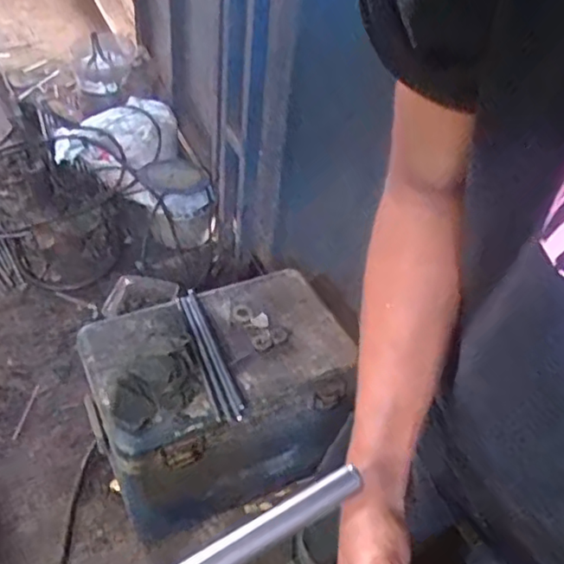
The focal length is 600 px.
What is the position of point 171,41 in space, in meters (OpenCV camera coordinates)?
(-0.403, -0.877, 2.181)

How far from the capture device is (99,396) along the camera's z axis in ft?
3.463

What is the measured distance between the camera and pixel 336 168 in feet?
5.071

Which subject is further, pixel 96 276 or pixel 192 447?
pixel 96 276

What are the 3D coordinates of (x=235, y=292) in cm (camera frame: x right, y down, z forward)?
(-9.9, 2.3, 127.7)

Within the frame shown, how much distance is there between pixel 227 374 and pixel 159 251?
0.852 metres

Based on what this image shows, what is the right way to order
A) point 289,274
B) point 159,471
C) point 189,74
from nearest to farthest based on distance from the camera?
1. point 159,471
2. point 289,274
3. point 189,74

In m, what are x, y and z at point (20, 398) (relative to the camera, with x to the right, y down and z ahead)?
(-0.652, 0.290, 1.488)

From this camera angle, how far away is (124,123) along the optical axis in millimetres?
2024

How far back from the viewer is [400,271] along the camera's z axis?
42.8 centimetres

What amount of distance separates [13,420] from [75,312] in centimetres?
37.8

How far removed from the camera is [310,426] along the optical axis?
1.193 meters

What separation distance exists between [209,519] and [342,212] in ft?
2.660

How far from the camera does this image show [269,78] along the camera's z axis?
136.8 cm

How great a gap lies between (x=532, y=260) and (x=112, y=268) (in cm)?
166.3

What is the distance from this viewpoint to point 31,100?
2.388 meters

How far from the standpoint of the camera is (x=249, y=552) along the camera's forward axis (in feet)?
1.110

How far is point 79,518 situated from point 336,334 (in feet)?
2.207

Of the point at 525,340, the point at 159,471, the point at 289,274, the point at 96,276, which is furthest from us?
the point at 96,276

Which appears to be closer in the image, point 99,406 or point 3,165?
point 99,406

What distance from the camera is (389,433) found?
41.9 centimetres

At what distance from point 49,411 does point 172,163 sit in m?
0.932

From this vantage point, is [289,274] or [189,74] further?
[189,74]
